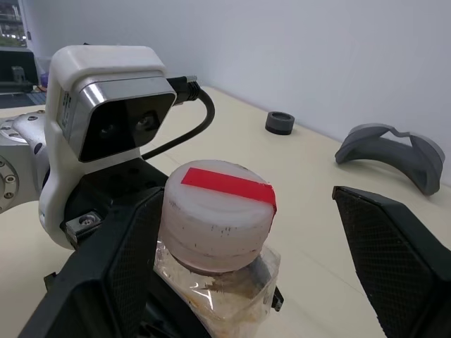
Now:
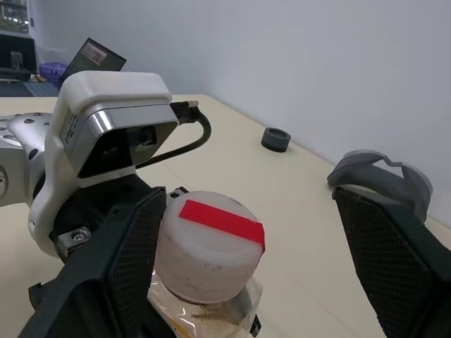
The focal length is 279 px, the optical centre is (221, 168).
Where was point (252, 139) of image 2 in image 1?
[255, 124]
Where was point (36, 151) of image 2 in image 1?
[40, 144]
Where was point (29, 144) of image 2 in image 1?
[33, 139]
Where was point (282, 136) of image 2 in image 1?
[286, 118]
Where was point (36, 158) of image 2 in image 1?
[41, 152]
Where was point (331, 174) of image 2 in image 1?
[339, 152]
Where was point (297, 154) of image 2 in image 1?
[302, 135]
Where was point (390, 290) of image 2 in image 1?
on the gripper
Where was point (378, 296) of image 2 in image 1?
on the gripper
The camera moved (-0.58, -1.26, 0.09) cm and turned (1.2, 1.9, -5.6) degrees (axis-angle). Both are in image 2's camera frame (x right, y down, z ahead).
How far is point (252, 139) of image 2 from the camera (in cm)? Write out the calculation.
Same point in image 1: (255, 124)
Lens distortion: small
Corrected for the turn = (255, 124) rotated by (-1.2, -1.9, 5.6) degrees = (249, 133)
Parallax in y = 133 - 139 = -6 px, too small to triangulate
Estimated depth ≈ 67.4 cm
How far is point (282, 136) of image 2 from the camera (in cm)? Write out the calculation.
Same point in image 1: (286, 118)
Lens distortion: small
Corrected for the turn = (286, 118) rotated by (-1.2, -1.9, 5.6) degrees = (280, 130)
Parallax in y = 130 - 136 = -6 px, too small to triangulate
Estimated depth ≈ 68.3 cm
